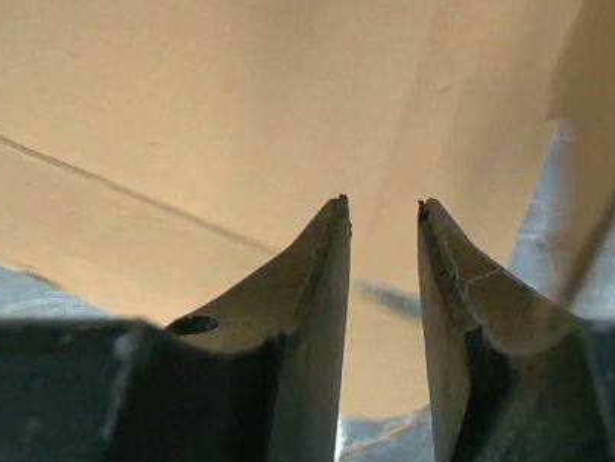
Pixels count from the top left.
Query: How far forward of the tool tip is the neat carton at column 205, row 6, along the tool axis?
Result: 15.7 cm
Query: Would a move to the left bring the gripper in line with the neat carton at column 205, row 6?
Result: yes
